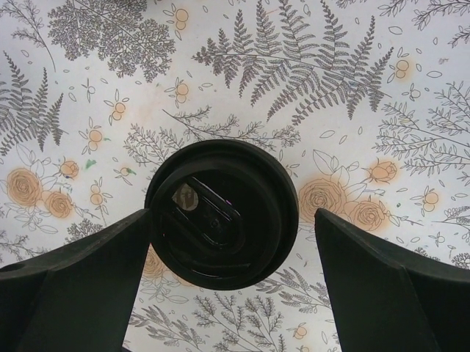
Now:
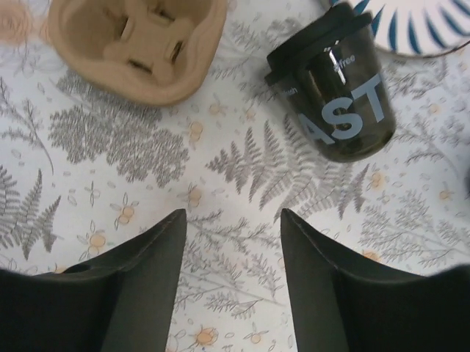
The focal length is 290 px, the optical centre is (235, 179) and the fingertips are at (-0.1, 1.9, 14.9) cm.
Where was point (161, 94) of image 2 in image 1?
out of view
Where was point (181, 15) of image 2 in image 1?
out of view
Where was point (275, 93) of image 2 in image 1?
out of view
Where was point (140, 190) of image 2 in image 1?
[130, 85]
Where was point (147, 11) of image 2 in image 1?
out of view
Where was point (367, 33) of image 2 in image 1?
out of view
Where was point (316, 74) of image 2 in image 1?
out of view
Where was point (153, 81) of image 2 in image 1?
out of view
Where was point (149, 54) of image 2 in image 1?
out of view
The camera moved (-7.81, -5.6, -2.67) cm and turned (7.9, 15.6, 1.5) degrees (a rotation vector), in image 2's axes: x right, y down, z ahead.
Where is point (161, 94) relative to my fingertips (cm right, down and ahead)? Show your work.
Same point in image 1: out of view, so can't triangulate
Depth ≈ 19.3 cm
Right of the camera = (x − centre x) × depth ÷ focal length = (161 − 235) × 19.3 ÷ 290 = -4.9 cm
Down from the camera = (y − centre y) × depth ÷ focal length = (94 − 179) × 19.3 ÷ 290 = -5.7 cm
From the fingertips = (right, down, depth) − fingertips = (-4.9, -5.7, 19.3) − (-0.1, 1.9, 14.9) = (-4.8, -7.6, 4.4) cm
Is that point where the fingertips would close? no
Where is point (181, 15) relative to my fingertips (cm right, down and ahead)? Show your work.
Same point in image 1: out of view, so can't triangulate
Depth ≈ 22.8 cm
Right of the camera = (x − centre x) × depth ÷ focal length = (181 − 235) × 22.8 ÷ 290 = -4.2 cm
Down from the camera = (y − centre y) × depth ÷ focal length = (15 − 179) × 22.8 ÷ 290 = -12.9 cm
From the fingertips = (right, down, depth) − fingertips = (-4.2, -12.9, 22.8) − (-0.1, 1.9, 14.9) = (-4.1, -14.8, 7.9) cm
Is that point where the fingertips would close? no
